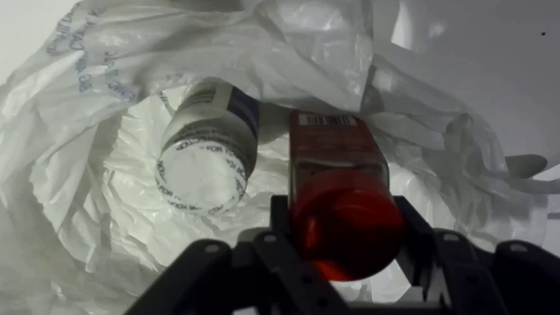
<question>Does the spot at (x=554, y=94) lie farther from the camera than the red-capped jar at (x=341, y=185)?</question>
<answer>Yes.</answer>
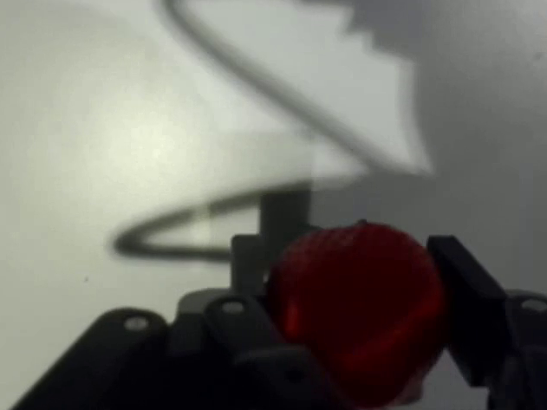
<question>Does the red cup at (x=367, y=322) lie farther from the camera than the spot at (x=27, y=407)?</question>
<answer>Yes.</answer>
